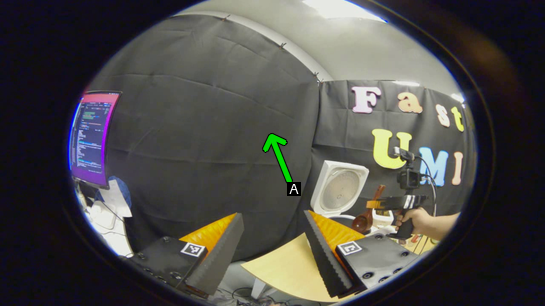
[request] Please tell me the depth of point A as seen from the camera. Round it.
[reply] approx. 89 cm
